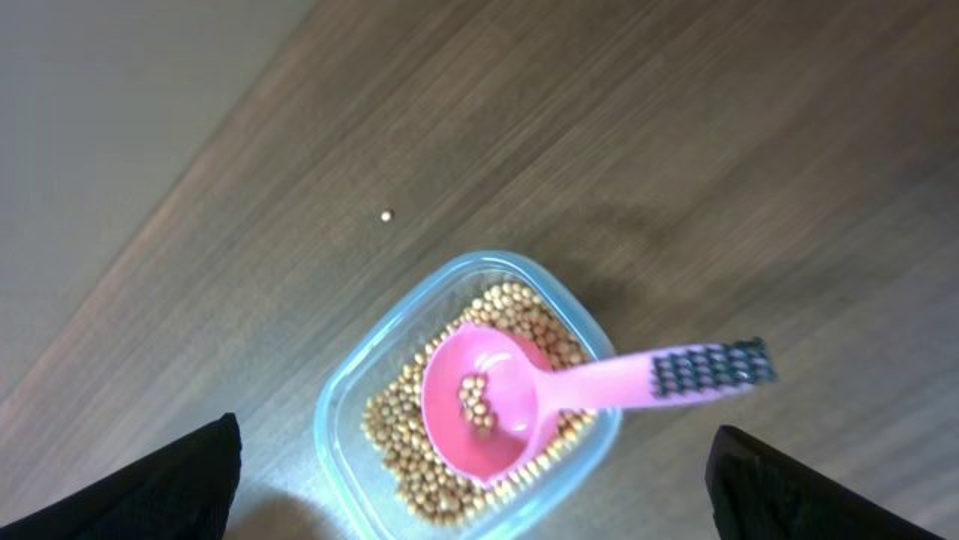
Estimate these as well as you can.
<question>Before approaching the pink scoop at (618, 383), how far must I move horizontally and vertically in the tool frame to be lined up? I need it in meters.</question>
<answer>0.058 m right; 0.053 m down</answer>
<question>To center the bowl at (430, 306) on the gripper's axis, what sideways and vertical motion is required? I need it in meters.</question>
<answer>0.024 m left; 0.053 m down</answer>
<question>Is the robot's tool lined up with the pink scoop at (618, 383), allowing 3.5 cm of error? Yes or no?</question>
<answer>no</answer>
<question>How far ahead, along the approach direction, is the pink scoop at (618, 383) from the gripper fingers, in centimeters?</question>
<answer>8.9 cm</answer>
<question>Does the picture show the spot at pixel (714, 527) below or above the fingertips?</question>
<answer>below</answer>
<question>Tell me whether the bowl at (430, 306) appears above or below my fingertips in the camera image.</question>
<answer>above</answer>
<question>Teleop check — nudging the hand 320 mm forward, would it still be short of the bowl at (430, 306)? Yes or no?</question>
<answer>no</answer>
